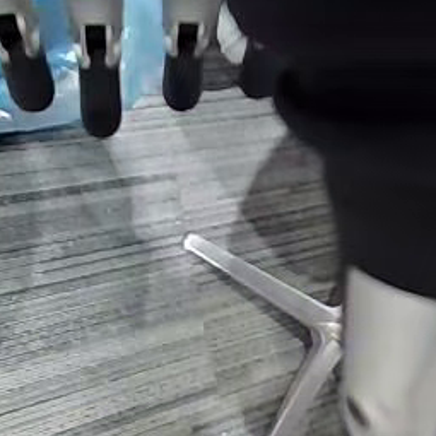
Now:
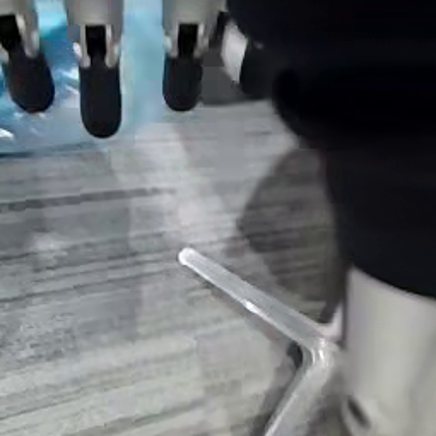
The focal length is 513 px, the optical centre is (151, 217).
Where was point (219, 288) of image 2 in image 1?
[225, 272]
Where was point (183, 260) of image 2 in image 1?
[189, 246]
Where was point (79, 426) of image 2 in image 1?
[91, 416]
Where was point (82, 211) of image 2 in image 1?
[85, 201]
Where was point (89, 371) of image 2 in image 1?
[99, 362]
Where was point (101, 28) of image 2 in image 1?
on the gripper
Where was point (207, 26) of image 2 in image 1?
on the gripper
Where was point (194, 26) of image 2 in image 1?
on the gripper
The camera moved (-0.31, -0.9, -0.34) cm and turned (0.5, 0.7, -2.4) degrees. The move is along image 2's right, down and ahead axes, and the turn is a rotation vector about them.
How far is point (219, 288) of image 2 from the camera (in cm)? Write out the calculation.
In image 1: (225, 272)
Lens distortion: small
Without the rotation = (225, 272) rotated by (-0.5, -0.7, 2.4) degrees = (216, 279)
Disparity in y = 279 − 288 = -9 px, too small to triangulate
Depth ≈ 67.3 cm
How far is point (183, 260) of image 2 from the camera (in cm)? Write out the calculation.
In image 1: (189, 246)
Lens distortion: small
Without the rotation = (189, 246) rotated by (-0.5, -0.7, 2.4) degrees = (181, 252)
Disparity in y = 252 − 260 = -8 px, too small to triangulate
Depth ≈ 65.2 cm
